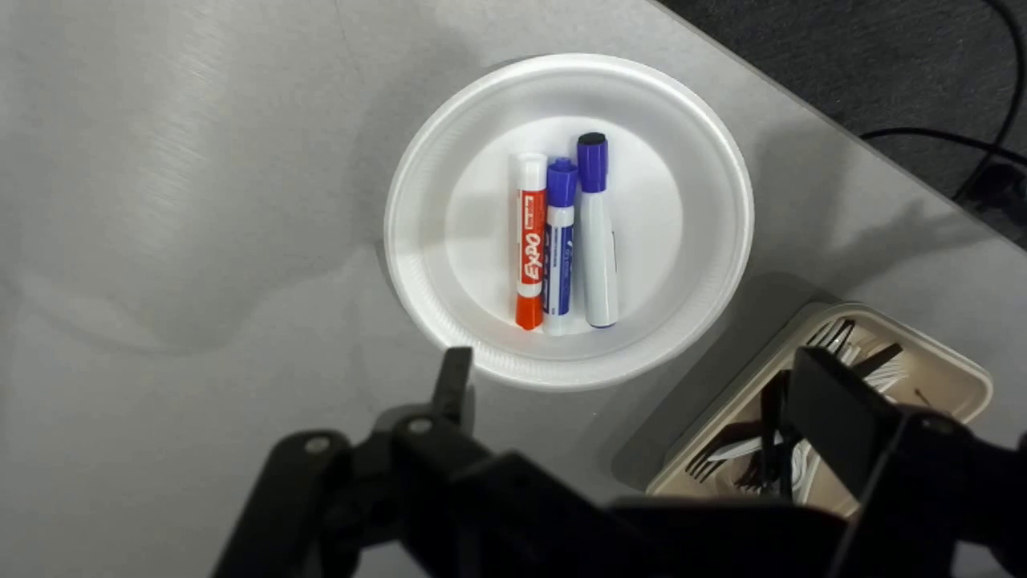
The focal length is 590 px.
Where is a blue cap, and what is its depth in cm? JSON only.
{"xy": [594, 165], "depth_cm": 34.4}
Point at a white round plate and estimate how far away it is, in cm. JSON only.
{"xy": [547, 99], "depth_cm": 33.6}
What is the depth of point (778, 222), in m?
0.381
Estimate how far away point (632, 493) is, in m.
0.513
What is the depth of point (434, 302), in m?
0.389
